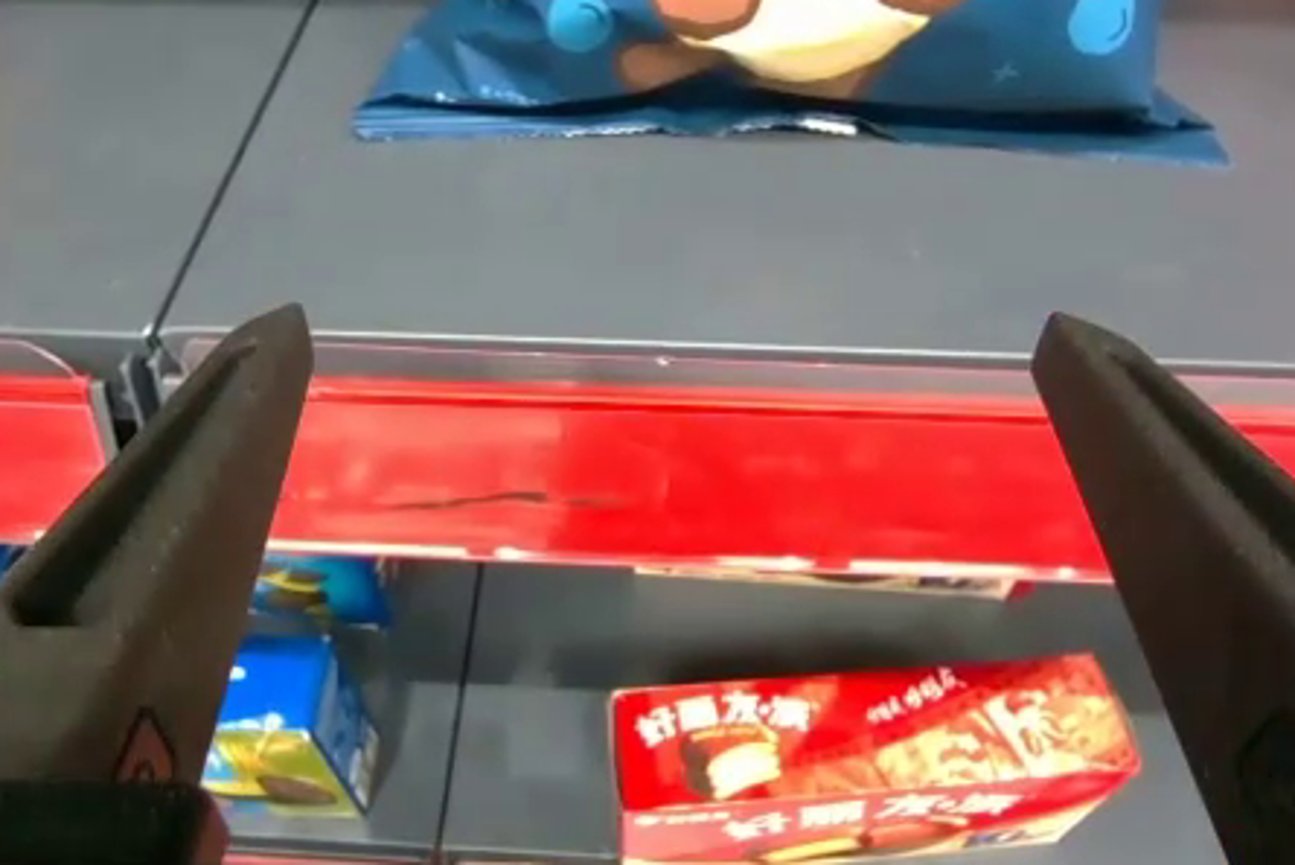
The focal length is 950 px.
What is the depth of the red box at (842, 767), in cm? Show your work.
Physical span: about 24.6 cm
Edges: (619, 785), (1132, 745)
Apparent span = sqrt((1132 - 619)^2 + (785 - 745)^2) = 515 px
Distance = focal length * physical span / apparent span = 950 * 24.6 / 515 = 45.4 cm
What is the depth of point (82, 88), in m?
0.26
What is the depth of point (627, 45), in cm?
22.1
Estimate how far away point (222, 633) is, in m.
0.09
